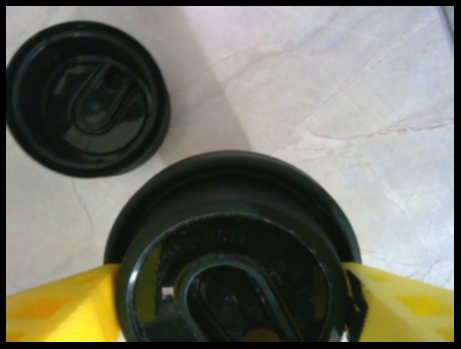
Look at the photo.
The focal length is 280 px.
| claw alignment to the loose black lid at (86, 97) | 91 millimetres to the left, 40 millimetres up |
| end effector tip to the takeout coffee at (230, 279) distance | 6 millimetres |
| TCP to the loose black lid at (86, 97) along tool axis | 109 millimetres |
